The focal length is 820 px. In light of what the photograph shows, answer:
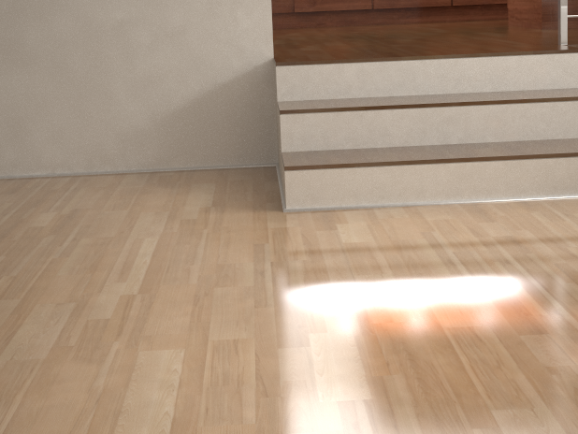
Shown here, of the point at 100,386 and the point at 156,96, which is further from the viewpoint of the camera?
the point at 156,96

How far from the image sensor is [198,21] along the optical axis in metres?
3.27

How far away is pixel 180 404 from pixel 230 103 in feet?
6.65

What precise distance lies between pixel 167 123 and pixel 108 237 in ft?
3.18

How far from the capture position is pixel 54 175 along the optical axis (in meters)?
3.40

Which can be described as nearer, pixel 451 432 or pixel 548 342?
pixel 451 432

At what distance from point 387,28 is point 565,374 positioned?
4.30 meters

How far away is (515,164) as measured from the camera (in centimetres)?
271

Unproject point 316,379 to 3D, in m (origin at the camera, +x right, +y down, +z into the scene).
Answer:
(0.05, 0.29, 1.57)

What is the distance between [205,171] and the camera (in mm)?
3373

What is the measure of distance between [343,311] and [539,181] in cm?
115

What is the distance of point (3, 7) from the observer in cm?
322

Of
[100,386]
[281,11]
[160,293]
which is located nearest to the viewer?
[100,386]

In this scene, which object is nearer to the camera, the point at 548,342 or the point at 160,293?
the point at 548,342

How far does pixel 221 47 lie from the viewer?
3297 mm

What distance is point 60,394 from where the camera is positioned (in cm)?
155

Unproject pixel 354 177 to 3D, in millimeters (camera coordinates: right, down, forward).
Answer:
(213, -132, 2697)

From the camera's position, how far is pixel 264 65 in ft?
10.9

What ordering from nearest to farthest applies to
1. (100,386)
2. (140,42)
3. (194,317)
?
(100,386) < (194,317) < (140,42)

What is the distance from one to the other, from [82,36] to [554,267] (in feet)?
6.83

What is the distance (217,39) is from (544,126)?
1.32 m

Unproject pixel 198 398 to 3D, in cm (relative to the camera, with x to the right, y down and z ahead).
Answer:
(-16, 32, 151)

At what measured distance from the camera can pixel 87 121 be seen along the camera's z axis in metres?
3.35
